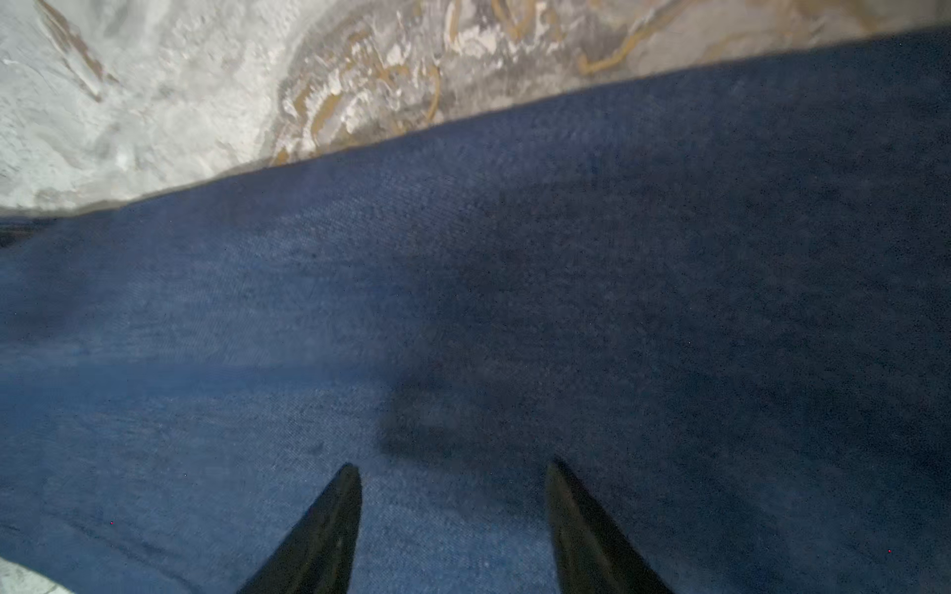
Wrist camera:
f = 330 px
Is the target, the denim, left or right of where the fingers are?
right
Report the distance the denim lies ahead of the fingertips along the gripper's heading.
1.6 cm
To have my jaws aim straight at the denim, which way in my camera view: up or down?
up
